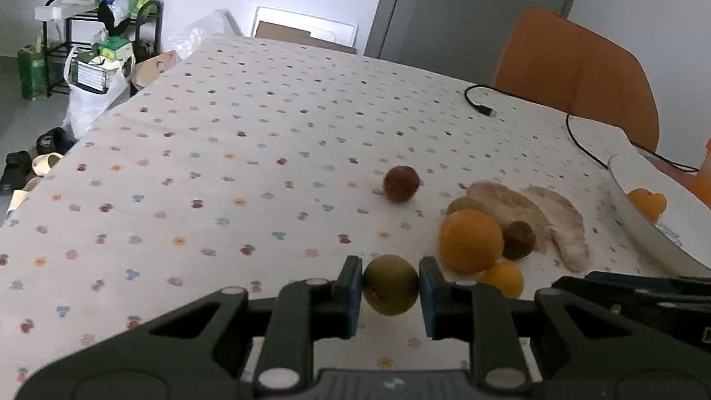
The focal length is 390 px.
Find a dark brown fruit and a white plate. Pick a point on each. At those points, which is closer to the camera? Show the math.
Dark brown fruit: pixel (519, 238), depth ≈ 23.6 cm
White plate: pixel (689, 240), depth ≈ 33.9 cm
Compare the depths: 23.6 < 33.9
Answer: dark brown fruit
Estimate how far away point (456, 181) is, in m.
0.306
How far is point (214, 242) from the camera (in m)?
0.181
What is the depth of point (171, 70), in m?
0.326
